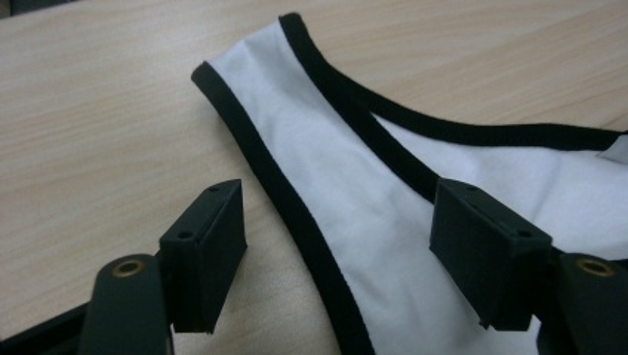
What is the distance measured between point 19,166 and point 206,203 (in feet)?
0.31

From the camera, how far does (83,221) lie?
0.362 ft

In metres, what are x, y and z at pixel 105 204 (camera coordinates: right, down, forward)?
(-0.074, 0.010, 0.113)

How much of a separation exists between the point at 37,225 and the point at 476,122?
0.556 feet

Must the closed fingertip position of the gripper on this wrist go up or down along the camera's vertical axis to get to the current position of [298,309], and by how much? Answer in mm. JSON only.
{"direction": "down", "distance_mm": 33}

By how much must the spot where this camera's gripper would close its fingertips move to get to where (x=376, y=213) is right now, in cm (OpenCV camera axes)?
(1.3, 0.5, 0.1)

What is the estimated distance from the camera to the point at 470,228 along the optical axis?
0.249ft

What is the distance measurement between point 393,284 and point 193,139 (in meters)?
0.09

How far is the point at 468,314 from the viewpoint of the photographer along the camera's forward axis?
0.325 ft

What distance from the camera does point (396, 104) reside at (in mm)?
136

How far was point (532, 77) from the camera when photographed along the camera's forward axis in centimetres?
14.7

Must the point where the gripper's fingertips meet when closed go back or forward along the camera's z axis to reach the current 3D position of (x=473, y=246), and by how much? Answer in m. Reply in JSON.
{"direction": "back", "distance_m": 0.038}

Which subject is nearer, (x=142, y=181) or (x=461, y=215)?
(x=461, y=215)

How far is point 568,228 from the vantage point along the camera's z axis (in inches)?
4.43

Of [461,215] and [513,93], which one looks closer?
[461,215]

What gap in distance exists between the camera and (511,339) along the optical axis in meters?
0.09

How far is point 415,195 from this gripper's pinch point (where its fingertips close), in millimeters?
28

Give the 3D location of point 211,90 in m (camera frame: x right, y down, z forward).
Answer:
(-0.038, -0.032, 0.118)

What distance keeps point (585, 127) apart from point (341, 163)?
100 millimetres

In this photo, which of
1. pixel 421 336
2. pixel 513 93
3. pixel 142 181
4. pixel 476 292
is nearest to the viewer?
pixel 476 292

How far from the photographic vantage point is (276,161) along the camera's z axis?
122 mm

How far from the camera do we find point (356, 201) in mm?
116

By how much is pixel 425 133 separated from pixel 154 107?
0.11 m

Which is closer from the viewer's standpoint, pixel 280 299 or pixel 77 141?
pixel 280 299

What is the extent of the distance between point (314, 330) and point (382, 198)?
50 mm

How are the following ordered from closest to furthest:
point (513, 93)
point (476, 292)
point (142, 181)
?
point (476, 292)
point (142, 181)
point (513, 93)

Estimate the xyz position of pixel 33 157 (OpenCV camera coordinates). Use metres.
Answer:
(-0.107, -0.008, 0.122)
